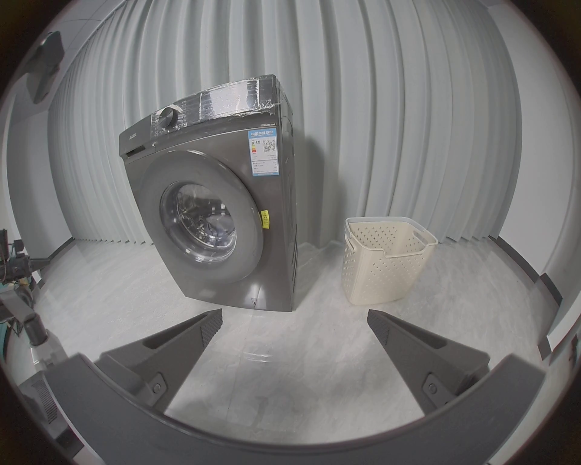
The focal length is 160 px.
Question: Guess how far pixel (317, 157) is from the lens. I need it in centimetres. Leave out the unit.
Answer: 81.0

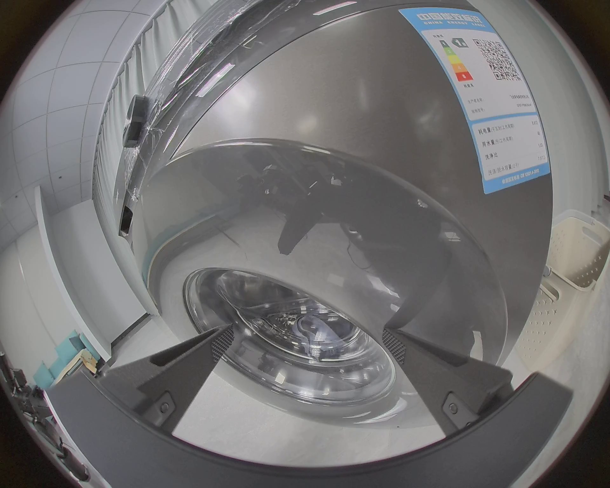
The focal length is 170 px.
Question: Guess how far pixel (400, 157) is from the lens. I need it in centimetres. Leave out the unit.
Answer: 6.6

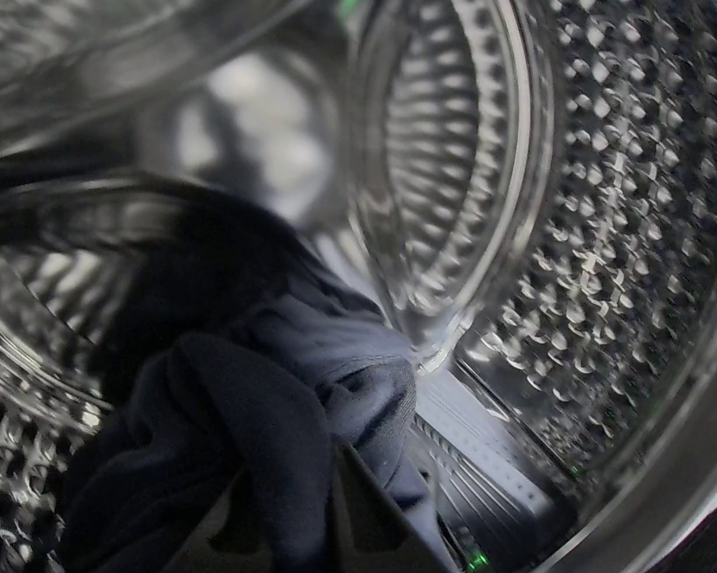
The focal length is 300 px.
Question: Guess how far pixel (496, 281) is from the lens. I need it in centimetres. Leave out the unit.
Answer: 29.2

